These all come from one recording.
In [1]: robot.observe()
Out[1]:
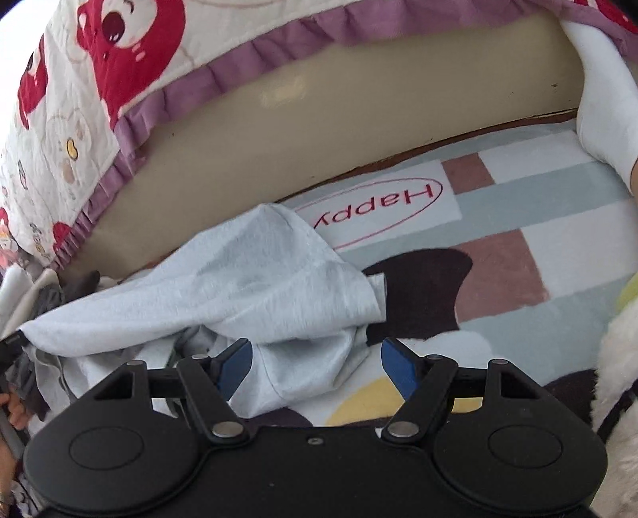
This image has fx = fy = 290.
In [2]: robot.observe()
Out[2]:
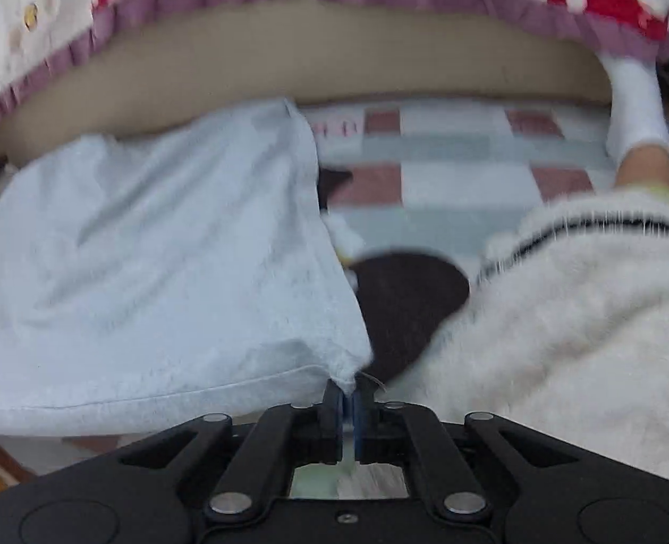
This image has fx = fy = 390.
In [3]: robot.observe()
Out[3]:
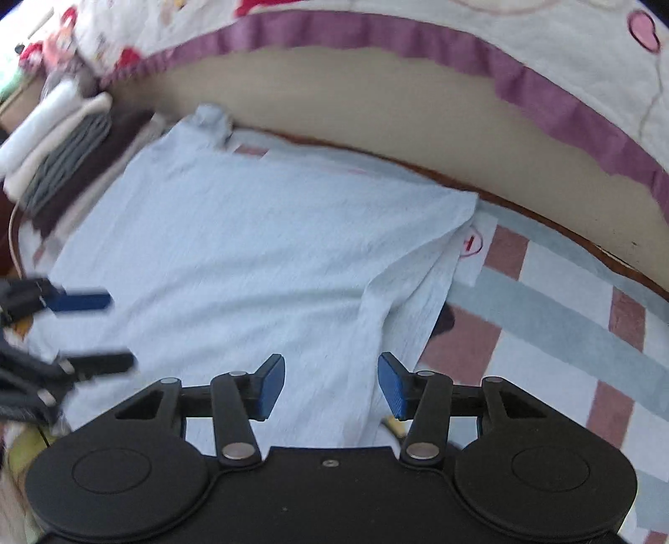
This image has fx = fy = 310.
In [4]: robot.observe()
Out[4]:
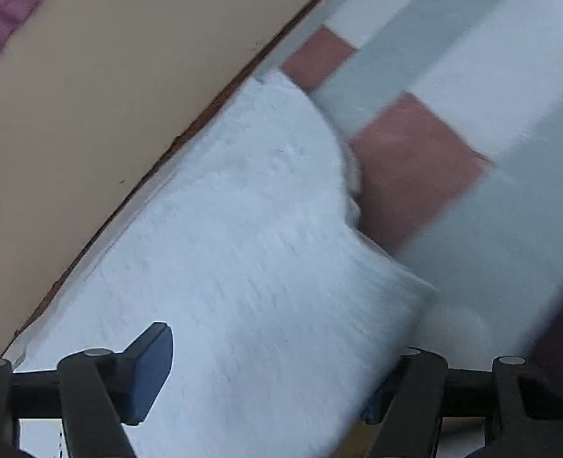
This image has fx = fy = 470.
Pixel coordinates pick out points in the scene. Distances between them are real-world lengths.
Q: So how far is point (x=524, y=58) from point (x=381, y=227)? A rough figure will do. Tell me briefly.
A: That's roughly 9 centimeters.
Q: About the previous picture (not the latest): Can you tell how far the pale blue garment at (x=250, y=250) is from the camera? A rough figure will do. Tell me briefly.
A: The pale blue garment at (x=250, y=250) sits about 36 centimeters away.
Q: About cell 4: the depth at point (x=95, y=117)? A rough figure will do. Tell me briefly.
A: Estimated at 35 centimeters.
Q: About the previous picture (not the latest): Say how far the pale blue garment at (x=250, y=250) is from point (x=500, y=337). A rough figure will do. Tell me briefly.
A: approx 29 centimeters
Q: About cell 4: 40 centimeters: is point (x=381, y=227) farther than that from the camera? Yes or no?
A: No
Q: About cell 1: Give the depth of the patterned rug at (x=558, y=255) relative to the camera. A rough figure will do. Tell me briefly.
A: Roughly 17 centimeters from the viewpoint.
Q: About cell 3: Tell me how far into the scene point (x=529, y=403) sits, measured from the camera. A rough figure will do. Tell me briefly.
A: Depth: 7 centimeters.
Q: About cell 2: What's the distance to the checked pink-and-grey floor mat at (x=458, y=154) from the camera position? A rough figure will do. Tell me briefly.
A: Approximately 41 centimeters.
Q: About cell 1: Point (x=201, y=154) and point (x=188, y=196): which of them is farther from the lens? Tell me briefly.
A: I think point (x=188, y=196).
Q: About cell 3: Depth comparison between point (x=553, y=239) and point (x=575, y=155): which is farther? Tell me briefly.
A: Farther: point (x=553, y=239)
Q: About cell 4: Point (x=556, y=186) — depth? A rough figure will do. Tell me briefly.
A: It's about 13 centimeters away.
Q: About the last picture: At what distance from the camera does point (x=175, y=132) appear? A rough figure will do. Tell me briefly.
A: Roughly 38 centimeters.
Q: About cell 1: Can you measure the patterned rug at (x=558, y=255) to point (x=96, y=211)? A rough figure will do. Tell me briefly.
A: That's roughly 68 centimeters.
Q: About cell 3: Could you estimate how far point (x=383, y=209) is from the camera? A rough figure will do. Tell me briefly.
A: About 36 centimeters from the camera.
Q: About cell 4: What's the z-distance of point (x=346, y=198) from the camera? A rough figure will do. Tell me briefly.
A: About 18 centimeters from the camera.
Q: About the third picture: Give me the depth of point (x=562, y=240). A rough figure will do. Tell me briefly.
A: Point (x=562, y=240) sits about 30 centimeters away.
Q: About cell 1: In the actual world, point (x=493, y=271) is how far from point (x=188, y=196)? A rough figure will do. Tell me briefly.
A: Straight line: 42 centimeters.
